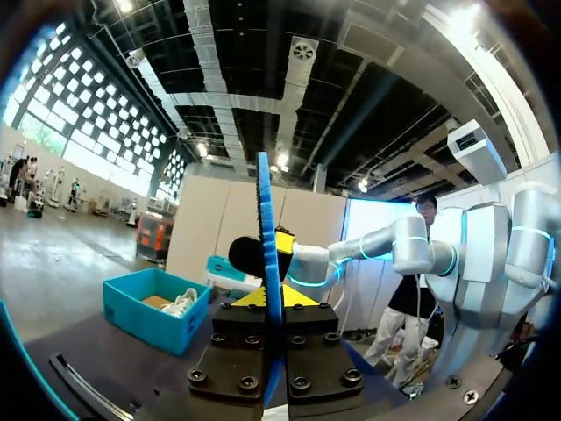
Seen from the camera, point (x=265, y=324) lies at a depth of 7 centimetres.
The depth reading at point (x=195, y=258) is 241 centimetres.
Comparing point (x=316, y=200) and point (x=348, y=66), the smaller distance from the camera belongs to point (x=316, y=200).
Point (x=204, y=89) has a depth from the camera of 430 centimetres.
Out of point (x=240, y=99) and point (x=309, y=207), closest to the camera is point (x=309, y=207).
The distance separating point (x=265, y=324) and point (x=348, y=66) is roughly 467 centimetres.
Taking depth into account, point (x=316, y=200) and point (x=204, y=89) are 485 centimetres apart.
